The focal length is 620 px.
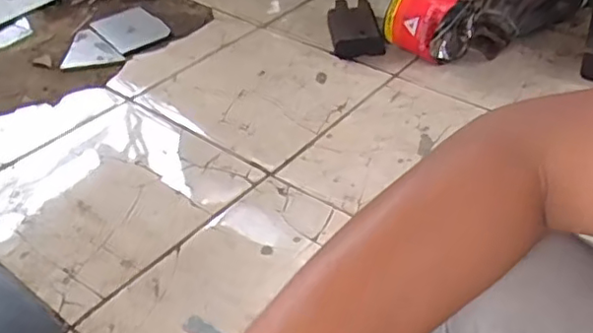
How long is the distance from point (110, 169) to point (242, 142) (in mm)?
246

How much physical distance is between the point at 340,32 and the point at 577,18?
0.600 m

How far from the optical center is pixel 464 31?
4.580 feet

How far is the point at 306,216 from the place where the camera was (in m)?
1.068

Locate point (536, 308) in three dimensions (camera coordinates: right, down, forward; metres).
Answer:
(0.120, 0.071, 0.307)

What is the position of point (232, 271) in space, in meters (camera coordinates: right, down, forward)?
(-0.096, 0.161, 0.986)

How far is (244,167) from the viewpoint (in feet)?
3.862

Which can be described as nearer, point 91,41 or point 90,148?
point 90,148

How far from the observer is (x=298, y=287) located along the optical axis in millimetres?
285

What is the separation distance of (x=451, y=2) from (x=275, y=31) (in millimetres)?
433

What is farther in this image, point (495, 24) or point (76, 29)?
point (76, 29)

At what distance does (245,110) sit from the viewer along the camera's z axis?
4.156 feet

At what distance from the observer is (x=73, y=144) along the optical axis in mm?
1244

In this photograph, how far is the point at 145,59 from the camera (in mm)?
1470

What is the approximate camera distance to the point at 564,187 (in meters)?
0.280

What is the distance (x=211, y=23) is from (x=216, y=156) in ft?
1.651

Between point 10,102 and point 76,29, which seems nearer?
point 10,102

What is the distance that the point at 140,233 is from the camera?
105.9 centimetres

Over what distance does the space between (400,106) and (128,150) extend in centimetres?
55.3

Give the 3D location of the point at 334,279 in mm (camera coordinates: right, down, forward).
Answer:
(17, 50, 280)

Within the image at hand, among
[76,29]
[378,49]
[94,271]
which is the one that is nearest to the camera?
[94,271]

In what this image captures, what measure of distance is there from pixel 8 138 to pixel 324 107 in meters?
0.623

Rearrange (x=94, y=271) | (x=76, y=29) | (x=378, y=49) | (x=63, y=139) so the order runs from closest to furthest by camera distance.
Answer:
(x=94, y=271) → (x=63, y=139) → (x=378, y=49) → (x=76, y=29)
